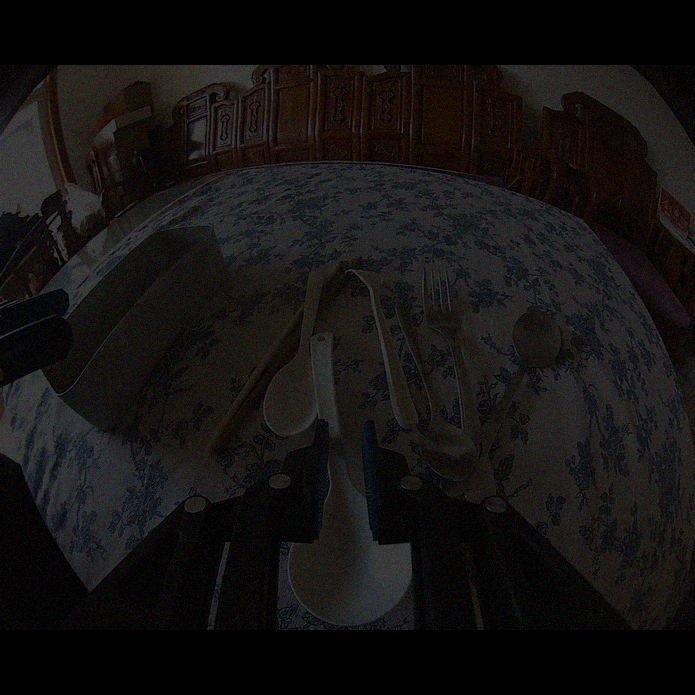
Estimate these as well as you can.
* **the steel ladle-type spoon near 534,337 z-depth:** 7 inches
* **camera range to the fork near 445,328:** 8 inches
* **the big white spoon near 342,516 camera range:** 4 inches
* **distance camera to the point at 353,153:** 41 inches
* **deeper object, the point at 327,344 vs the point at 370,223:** the point at 370,223
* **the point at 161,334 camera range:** 7 inches
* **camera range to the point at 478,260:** 10 inches
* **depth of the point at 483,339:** 7 inches
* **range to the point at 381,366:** 7 inches
